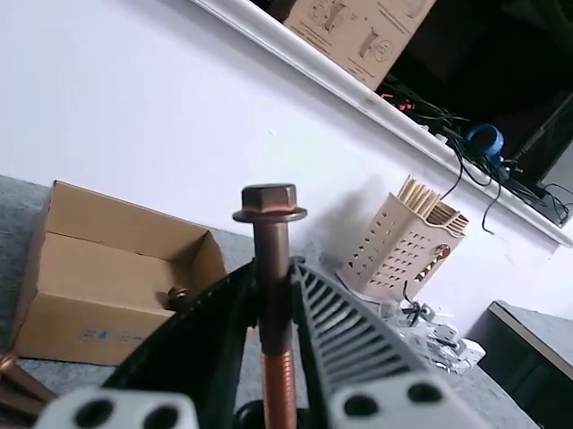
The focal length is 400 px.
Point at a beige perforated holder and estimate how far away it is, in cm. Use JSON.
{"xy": [403, 248], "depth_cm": 58.9}
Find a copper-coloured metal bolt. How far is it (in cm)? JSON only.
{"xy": [11, 371], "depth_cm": 22.3}
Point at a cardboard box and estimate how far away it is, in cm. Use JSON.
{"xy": [106, 258], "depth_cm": 37.2}
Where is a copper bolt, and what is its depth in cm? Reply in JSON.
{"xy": [269, 205], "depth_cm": 11.4}
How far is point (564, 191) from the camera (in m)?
1.042
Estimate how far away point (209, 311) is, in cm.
10.9
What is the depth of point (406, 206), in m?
0.581
